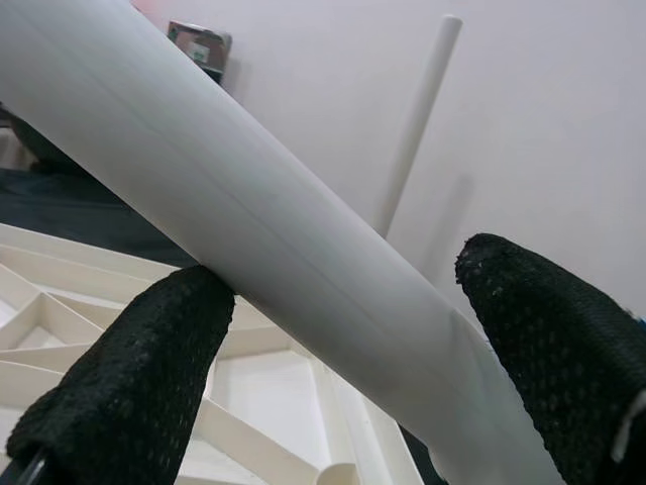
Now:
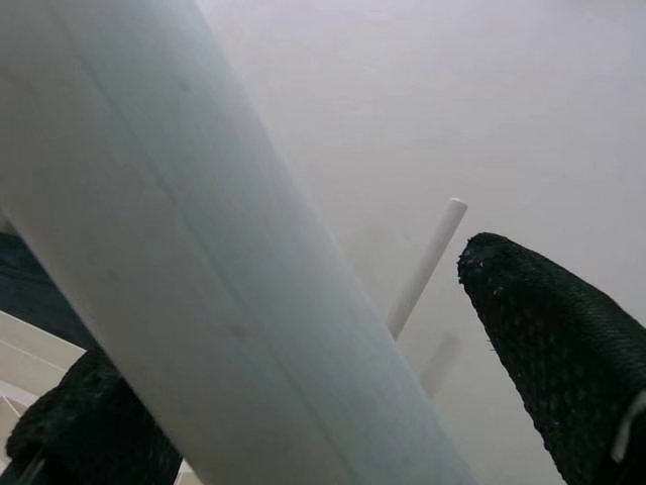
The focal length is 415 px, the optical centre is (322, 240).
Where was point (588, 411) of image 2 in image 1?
on the gripper
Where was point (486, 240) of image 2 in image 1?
on the gripper
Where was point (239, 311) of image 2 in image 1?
out of view
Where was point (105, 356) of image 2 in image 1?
on the gripper
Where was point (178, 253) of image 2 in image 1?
out of view
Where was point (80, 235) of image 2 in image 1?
out of view
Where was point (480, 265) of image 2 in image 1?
on the gripper
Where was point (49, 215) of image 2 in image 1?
out of view
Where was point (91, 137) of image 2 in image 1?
out of view
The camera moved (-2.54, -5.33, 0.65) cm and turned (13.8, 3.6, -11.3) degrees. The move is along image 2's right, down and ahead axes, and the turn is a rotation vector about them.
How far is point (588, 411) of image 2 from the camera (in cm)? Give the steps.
Match in image 1: it moves with the camera, so can't triangulate
Depth ≈ 6.2 cm
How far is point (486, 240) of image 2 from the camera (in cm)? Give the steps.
Match in image 1: it moves with the camera, so can't triangulate
Depth ≈ 9.7 cm
